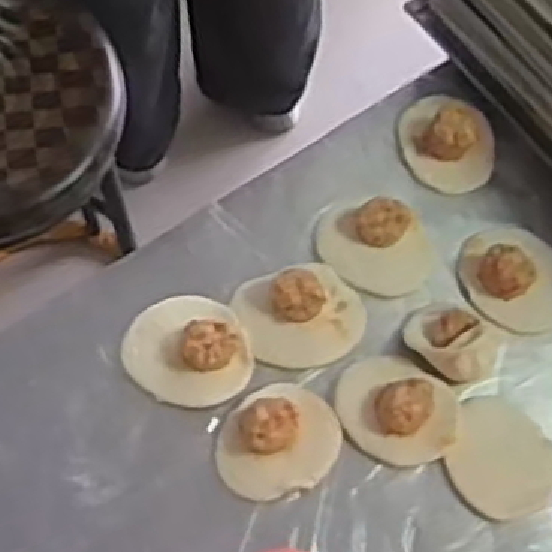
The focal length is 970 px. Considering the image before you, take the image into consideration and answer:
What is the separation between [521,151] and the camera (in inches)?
32.77

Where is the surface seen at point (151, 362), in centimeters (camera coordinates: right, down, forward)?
(-9.3, 6.6, 72.7)

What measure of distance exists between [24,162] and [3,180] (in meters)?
0.027

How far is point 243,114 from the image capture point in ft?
5.509

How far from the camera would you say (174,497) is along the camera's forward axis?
69.4 centimetres

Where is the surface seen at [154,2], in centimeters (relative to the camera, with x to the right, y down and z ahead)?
(-15.7, -35.2, 128.2)

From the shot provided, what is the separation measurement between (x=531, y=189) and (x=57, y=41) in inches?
20.66

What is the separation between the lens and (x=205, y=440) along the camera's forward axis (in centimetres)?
70.6

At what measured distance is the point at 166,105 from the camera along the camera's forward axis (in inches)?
60.88

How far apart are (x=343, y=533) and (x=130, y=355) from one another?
8.10 inches

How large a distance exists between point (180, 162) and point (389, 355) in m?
0.987

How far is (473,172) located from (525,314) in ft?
0.416

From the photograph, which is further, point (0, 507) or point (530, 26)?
point (530, 26)

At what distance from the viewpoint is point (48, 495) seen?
0.689 meters

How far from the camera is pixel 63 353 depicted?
73.0cm

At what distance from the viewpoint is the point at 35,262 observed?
1550 millimetres

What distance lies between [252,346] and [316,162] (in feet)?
0.573

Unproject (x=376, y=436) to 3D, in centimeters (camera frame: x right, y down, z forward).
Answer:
(7.4, 11.9, 71.4)

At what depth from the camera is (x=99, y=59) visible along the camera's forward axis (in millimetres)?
1035

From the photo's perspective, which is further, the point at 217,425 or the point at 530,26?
the point at 530,26

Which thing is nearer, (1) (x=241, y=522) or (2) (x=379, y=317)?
(1) (x=241, y=522)
